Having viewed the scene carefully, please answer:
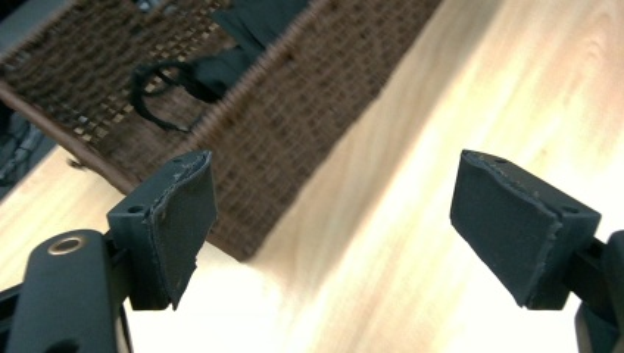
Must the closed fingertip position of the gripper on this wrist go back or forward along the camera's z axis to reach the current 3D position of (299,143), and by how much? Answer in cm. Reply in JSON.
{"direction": "forward", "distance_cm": 12.6}

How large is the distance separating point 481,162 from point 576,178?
0.19 m

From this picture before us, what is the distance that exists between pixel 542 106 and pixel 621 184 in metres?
0.08

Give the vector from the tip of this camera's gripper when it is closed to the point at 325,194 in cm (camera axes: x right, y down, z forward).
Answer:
(0.2, 1.3, 15.3)

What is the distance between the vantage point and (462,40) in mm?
309

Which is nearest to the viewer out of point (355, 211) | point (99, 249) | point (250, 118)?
point (99, 249)

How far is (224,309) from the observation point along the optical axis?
240 millimetres

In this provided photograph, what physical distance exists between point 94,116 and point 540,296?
0.42m

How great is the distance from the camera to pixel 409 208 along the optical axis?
0.795 ft

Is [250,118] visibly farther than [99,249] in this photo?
Yes

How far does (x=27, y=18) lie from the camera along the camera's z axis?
1470 mm

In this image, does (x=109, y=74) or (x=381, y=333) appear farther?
(x=109, y=74)

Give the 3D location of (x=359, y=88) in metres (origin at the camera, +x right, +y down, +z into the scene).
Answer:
(0.041, -0.075, 0.273)

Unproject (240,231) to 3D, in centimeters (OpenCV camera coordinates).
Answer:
(-5.1, 3.9, 22.7)

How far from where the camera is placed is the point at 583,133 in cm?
23.6

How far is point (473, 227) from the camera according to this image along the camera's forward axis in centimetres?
9.7

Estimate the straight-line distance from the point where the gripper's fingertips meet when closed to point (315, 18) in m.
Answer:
0.13

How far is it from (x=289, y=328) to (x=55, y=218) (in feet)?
0.95

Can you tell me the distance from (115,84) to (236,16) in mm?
162

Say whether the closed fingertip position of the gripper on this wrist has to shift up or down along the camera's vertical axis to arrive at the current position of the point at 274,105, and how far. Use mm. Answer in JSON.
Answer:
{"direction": "up", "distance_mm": 47}

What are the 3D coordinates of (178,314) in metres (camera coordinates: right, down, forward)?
(-0.104, 0.107, 0.248)

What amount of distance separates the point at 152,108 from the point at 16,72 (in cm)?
11.9

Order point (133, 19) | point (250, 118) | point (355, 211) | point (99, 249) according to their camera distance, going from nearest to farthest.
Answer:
point (99, 249)
point (250, 118)
point (355, 211)
point (133, 19)

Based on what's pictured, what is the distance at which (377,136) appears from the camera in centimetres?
28.1

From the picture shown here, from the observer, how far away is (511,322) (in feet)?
0.63

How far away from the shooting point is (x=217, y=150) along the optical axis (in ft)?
0.59

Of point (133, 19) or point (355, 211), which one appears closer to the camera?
point (355, 211)
